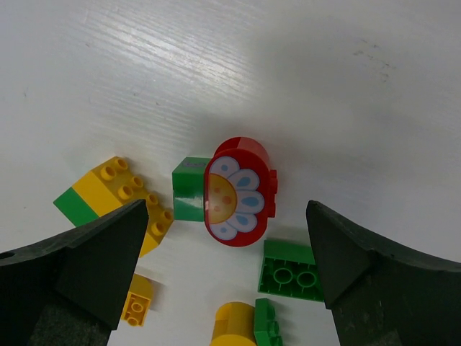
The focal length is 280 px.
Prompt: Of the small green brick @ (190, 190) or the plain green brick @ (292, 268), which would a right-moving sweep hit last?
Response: the plain green brick

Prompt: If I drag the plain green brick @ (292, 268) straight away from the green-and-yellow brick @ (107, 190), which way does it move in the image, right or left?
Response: right

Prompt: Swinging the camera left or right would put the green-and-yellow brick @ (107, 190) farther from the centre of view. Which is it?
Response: right

